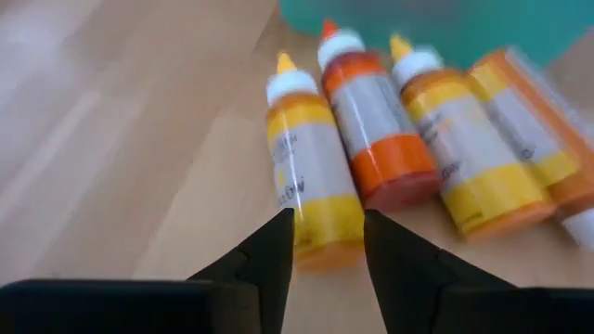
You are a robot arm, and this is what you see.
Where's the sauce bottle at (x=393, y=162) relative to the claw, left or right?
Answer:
Right
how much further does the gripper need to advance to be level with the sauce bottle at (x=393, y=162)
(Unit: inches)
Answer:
1.0 in
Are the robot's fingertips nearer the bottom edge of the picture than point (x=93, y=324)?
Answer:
No
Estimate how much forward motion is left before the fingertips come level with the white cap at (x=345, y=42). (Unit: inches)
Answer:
3.5 in
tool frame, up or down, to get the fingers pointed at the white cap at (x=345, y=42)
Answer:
Up
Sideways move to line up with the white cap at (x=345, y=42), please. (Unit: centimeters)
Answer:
Right: 1.6 cm
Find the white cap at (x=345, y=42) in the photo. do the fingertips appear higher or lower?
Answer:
Lower
